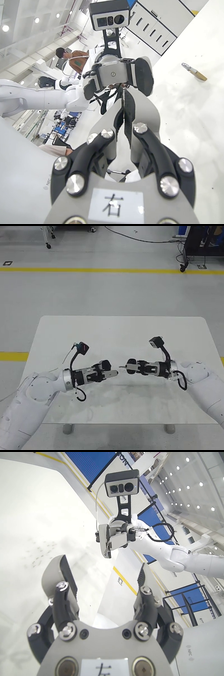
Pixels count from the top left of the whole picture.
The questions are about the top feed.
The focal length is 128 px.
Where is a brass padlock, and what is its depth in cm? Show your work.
Pixel: (195, 72)
Edges: (182, 62), (205, 80)
Size in the image = √((205 − 182)² + (80 − 62)²) = 29 px
Physical size ≈ 6.9 cm
Distance from the camera = focal length × physical size ÷ size in the image = 128 × 6.9 ÷ 29 = 30.5 cm
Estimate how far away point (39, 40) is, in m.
4.96
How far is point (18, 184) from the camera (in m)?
0.29
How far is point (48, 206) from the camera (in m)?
0.31
